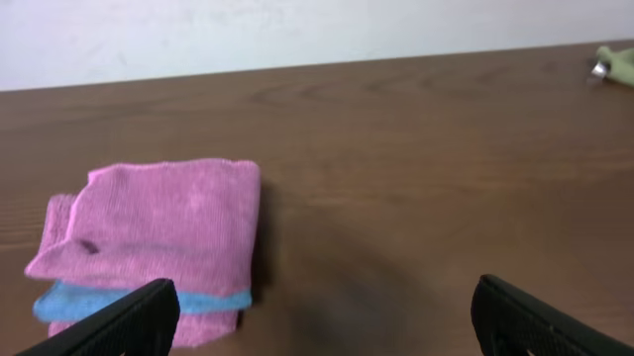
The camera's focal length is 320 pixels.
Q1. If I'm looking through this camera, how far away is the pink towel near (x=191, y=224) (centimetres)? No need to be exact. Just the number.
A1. 25

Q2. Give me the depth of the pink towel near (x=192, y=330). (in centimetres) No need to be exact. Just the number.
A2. 26

